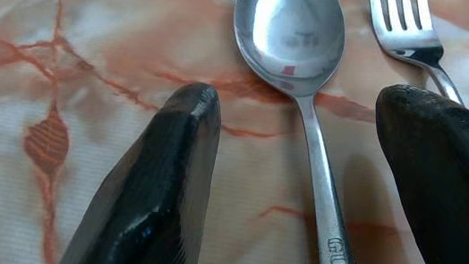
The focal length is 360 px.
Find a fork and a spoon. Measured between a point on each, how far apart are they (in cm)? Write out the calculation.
Fork: at (415, 44), depth ≈ 13.6 cm
Spoon: at (288, 14), depth ≈ 12.9 cm
Difference in the image plane ≈ 5.0 cm
Depth difference = 13.6 - 12.9 = 0.7 cm
Distance = √(difference in the image plane² + depth difference²) = √(5.0² + 0.7²) = 5.0 cm
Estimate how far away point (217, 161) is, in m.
0.11
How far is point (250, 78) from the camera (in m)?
0.13
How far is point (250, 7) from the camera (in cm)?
13.3
